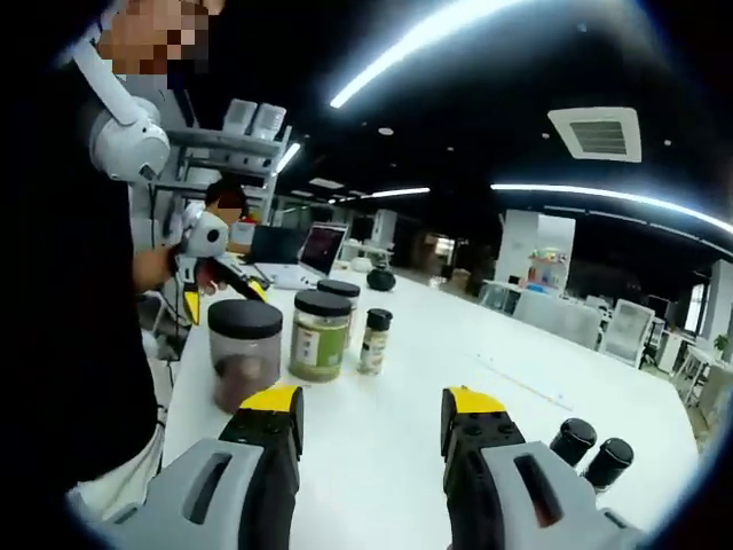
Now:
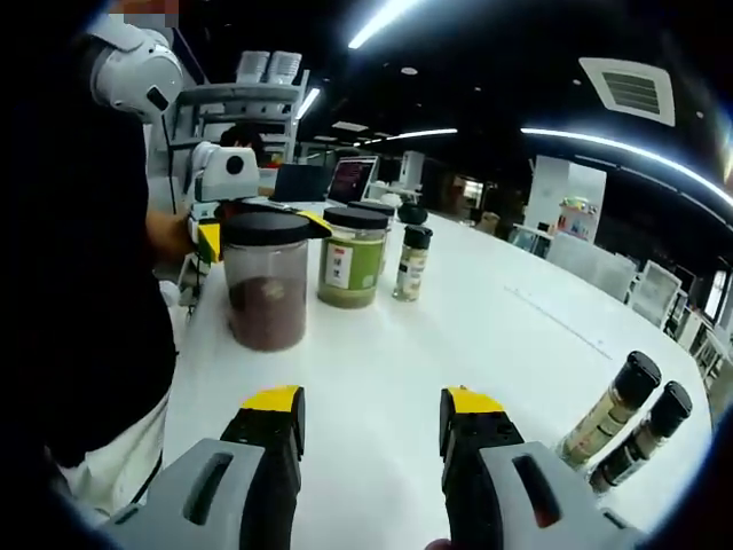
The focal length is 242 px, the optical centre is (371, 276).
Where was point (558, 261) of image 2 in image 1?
[525, 317]
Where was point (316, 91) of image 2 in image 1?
[297, 146]
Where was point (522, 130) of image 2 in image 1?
[492, 186]
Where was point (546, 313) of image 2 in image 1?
[507, 375]
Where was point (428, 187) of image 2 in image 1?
[400, 245]
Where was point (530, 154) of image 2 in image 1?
[500, 208]
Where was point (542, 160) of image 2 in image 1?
[512, 214]
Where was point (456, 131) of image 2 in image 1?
[428, 190]
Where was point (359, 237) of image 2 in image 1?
[325, 323]
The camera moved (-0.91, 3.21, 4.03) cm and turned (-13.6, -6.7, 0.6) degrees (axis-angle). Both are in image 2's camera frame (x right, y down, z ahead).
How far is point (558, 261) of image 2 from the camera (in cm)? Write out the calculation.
Same point in image 1: (525, 317)
Lens distortion: too large to triangulate
Depth by eye ≈ 86.0 cm
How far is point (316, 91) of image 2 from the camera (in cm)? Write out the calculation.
Same point in image 1: (297, 146)
Lens distortion: too large to triangulate
Depth by eye ≈ 315.6 cm
